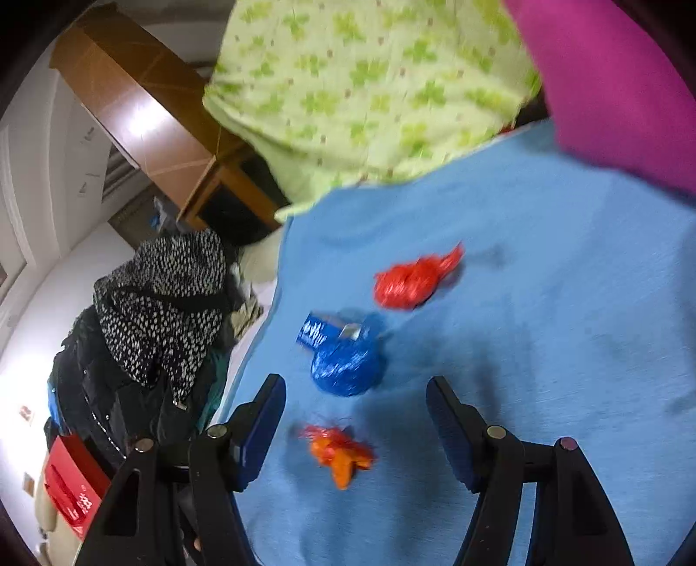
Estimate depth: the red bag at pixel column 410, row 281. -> About 11.3 inches.
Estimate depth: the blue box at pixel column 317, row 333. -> About 14.2 inches.
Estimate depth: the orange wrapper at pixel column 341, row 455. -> About 8.6 inches.
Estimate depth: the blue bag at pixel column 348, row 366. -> About 9.6 inches.
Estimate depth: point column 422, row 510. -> About 6.3 inches.
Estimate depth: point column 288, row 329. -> About 19.9 inches.
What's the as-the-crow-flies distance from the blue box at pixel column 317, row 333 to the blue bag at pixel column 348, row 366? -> About 5.0 inches.
